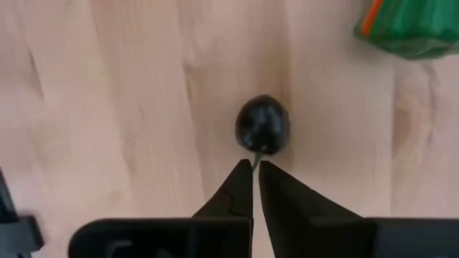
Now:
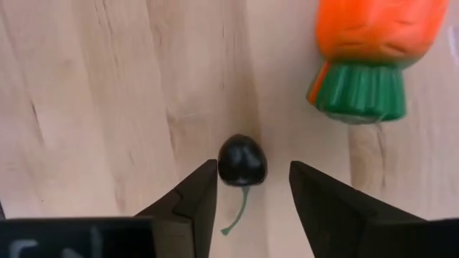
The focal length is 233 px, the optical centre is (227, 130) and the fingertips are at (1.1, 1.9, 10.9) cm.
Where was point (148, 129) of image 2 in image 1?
[161, 80]
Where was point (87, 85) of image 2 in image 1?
[92, 29]
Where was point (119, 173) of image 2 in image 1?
[129, 134]
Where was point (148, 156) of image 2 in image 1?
[162, 112]
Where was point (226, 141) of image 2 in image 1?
[249, 102]
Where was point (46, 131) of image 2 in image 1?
[47, 85]
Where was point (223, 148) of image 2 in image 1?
[244, 109]
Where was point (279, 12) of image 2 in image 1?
out of view
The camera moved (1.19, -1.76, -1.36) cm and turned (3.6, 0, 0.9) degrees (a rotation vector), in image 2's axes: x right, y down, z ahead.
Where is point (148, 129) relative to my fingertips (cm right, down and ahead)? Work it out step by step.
In image 1: (161, 80)
Lens distortion: small
With the camera's turn undone = (161, 80) rotated by (-3.6, 0, -0.9) degrees = (161, 96)
Parallax in y = 96 − 129 = -33 px
Pixels from centre = 96 − 130 = -34 px
Depth = (focal length × move down − pixels from centre × move ahead) ÷ parallax = (233 × (-1.76) − (-34) × (-1.36)) ÷ (-33) = (-410.08 − 46.24) ÷ (-33) = -456.32 ÷ (-33) = 13.8 cm
Right of the camera = (x − centre x) × depth ÷ focal length = (148 − 227) × 13.8 ÷ 233 = -4.7 cm
Down from the camera = (y − centre y) × depth ÷ focal length = (129 − 130) × 13.8 ÷ 233 = -0.1 cm
Offset = (right, down, depth) − fingertips = (-4.7, -0.1, 13.8) − (1.1, 1.9, 10.9) = (-5.8, -2.0, 2.9) cm
Is that point where the fingertips would close? no
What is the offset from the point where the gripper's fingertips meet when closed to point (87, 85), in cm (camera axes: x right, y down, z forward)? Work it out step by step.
In image 1: (92, 29)
Lens distortion: small
With the camera's turn undone = (92, 29) rotated by (-3.6, 0, -0.9) degrees = (94, 48)
Parallax in y = 48 − 85 = -37 px
Pixels from centre = 48 − 130 = -82 px
Depth = (focal length × move down − pixels from centre × move ahead) ÷ parallax = (233 × (-1.76) − (-82) × (-1.36)) ÷ (-37) = (-410.08 − 111.52) ÷ (-37) = -521.6 ÷ (-37) = 14.1 cm
Right of the camera = (x − centre x) × depth ÷ focal length = (87 − 227) × 14.1 ÷ 233 = -8.5 cm
Down from the camera = (y − centre y) × depth ÷ focal length = (85 − 130) × 14.1 ÷ 233 = -2.7 cm
Offset = (right, down, depth) − fingertips = (-8.5, -2.7, 14.1) − (1.1, 1.9, 10.9) = (-9.6, -4.6, 3.2) cm
Is that point where the fingertips would close? no
